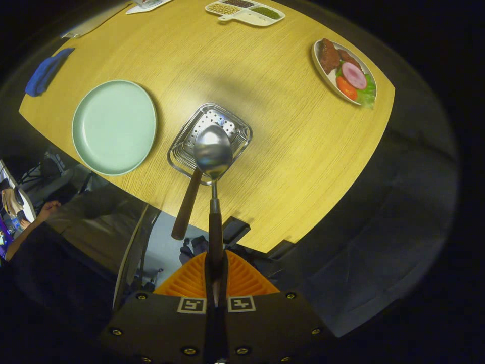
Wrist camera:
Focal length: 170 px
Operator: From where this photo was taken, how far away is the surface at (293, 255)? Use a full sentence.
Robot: The surface at (293, 255) lies at roughly 44.2 centimetres from the camera.
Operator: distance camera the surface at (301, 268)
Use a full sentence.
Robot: From the lens, the surface at (301, 268) is about 45.2 centimetres away.
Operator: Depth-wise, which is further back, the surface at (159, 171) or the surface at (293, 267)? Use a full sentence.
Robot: Measured from the camera, the farther of the surface at (159, 171) and the surface at (293, 267) is the surface at (293, 267).
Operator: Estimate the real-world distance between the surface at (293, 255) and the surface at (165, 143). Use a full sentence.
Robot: The vector from the surface at (293, 255) to the surface at (165, 143) has a length of 48.3 centimetres.
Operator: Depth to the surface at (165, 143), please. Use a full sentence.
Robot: Looking through the camera, the surface at (165, 143) is about 27.4 centimetres away.
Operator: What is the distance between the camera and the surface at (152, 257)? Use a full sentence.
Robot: In camera coordinates, the surface at (152, 257) has a depth of 128.7 centimetres.
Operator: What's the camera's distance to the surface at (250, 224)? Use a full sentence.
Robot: Relative to the camera, the surface at (250, 224) sits at a depth of 38.2 centimetres.
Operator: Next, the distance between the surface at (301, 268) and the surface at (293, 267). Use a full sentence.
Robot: The 3D distance between the surface at (301, 268) and the surface at (293, 267) comes to 3.1 centimetres.
